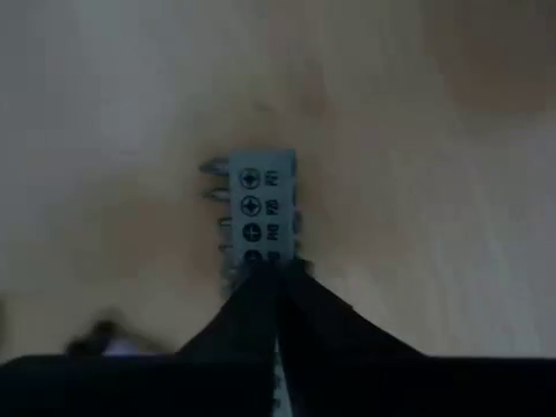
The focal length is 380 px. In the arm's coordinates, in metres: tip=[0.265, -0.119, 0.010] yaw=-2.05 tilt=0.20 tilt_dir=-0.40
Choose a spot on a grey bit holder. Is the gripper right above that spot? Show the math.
Grey bit holder: at (258, 209)
Where the gripper would land: (269, 264)
Gap right in the image ≈ -0.004 m
Gap up in the image ≈ 0.019 m
Image right, in the arm's axes = (cos(yaw), sin(yaw)) = (cos(-2.05), sin(-2.05)) = (-0.461, -0.887)
Image up, in the arm's axes = (-sin(yaw), cos(yaw)) = (0.887, -0.461)
Move = gap right * image right + gap up * image up = -0.004 * (-0.461, -0.887) + 0.019 * (0.887, -0.461) = (0.019, -0.005) m
New position = tip + move = (0.265, -0.119) + (0.019, -0.005) = (0.284, -0.124) m
Length of the move = sqrt(0.019^2 + (-0.005)^2) = 0.01965 m
Lined up (within 0.02 m)? 0.01965 < 0.02, so yes
